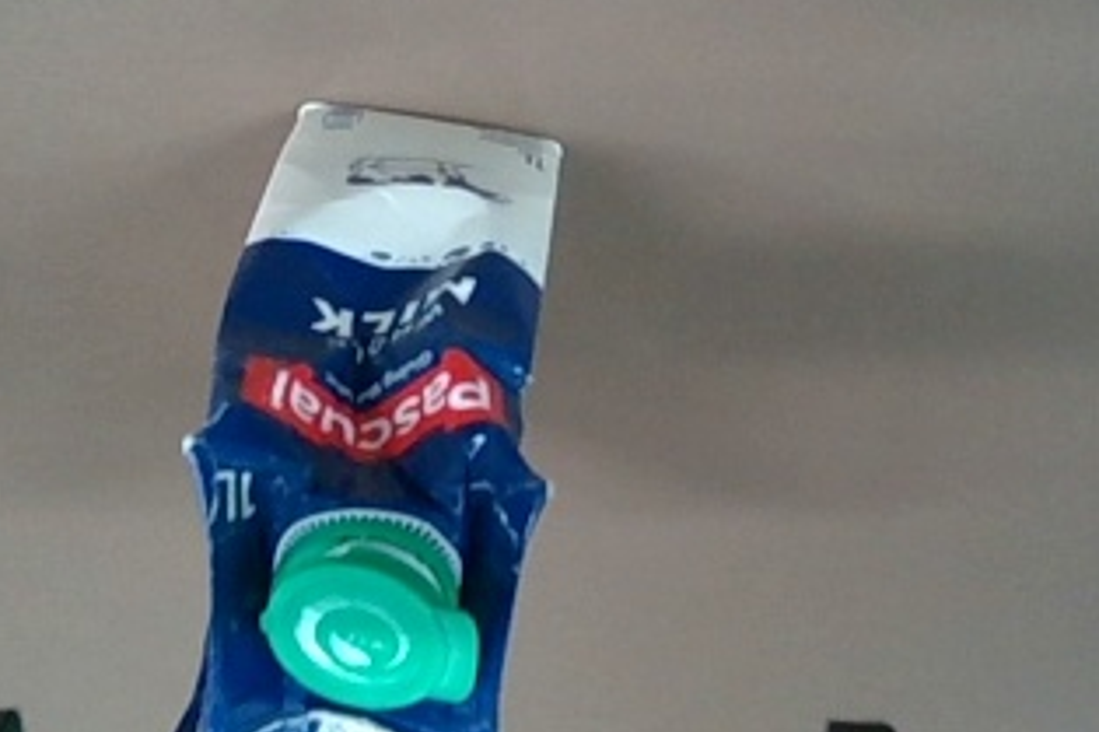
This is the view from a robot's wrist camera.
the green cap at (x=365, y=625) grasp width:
3 cm.
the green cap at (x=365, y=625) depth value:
21 cm.
